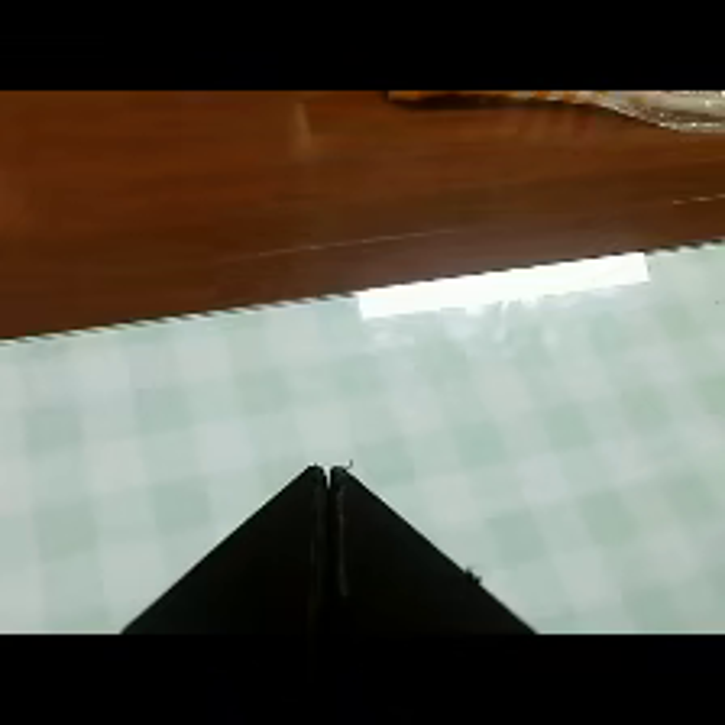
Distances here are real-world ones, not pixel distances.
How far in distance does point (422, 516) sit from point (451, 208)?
314mm

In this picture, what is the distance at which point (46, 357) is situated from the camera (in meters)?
0.58

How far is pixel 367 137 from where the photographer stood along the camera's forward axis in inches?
30.20

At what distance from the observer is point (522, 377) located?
25.59 inches

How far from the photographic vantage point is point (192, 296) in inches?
25.08

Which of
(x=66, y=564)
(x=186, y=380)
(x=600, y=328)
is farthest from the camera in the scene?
(x=600, y=328)

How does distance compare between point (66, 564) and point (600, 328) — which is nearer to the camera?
point (66, 564)

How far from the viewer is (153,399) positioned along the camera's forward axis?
58.0cm

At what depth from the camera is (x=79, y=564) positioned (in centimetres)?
51.0

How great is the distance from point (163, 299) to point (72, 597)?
0.802 ft

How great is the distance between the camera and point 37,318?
0.60 m

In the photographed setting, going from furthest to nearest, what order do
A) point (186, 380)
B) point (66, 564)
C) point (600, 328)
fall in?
point (600, 328), point (186, 380), point (66, 564)

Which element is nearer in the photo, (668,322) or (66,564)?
(66,564)

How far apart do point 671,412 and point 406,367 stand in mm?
230

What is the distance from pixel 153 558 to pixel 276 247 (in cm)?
29.1

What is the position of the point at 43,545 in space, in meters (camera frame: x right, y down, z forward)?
(-0.194, 0.113, 0.512)

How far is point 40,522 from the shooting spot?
519mm

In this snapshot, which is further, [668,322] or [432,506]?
[668,322]

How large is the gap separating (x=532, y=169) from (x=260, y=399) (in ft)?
1.27

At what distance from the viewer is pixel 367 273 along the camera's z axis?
2.230 feet

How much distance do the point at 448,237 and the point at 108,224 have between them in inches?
11.89

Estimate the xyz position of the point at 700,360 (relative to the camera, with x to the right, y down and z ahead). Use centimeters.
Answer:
(32.3, -1.2, 69.1)

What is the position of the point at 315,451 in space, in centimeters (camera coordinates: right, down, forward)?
(-1.6, 5.7, 58.1)
